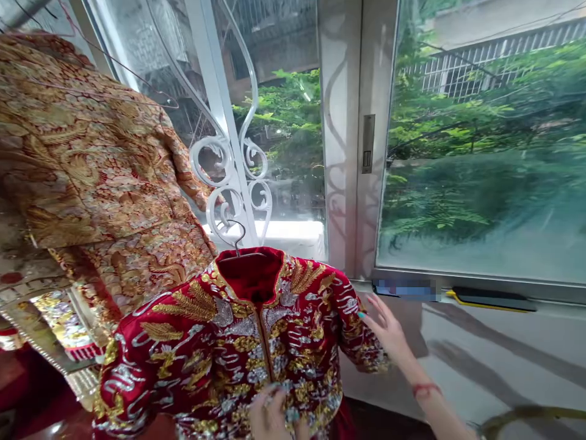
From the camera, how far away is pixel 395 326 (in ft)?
1.39

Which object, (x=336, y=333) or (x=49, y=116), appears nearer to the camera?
(x=49, y=116)

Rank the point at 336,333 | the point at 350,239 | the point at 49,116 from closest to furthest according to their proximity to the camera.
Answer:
the point at 49,116 < the point at 336,333 < the point at 350,239

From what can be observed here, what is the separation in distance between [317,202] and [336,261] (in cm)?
30.0

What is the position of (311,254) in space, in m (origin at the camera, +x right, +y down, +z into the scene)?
(0.090, 0.243, 1.058)

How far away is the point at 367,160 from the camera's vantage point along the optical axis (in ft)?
1.80

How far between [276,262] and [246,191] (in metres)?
0.19

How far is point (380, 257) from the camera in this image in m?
0.71

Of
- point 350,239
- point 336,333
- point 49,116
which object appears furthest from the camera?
point 350,239

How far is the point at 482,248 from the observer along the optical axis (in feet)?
2.09

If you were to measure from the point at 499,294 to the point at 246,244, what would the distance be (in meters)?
0.85

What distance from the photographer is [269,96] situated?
2582 millimetres

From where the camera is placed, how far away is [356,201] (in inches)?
23.92

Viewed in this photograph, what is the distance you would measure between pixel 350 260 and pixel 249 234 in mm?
460

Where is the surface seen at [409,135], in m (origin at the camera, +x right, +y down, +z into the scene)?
(1.241, -1.219, 2.263)

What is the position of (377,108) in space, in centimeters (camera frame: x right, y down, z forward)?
(19.7, -35.0, 48.5)

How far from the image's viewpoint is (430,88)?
4.61 m

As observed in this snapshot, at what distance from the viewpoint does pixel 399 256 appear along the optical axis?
69.6cm

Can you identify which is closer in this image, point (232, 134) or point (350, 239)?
point (232, 134)

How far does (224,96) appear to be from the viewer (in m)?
0.29

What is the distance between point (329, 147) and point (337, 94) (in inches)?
5.94

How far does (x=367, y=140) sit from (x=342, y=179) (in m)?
0.14
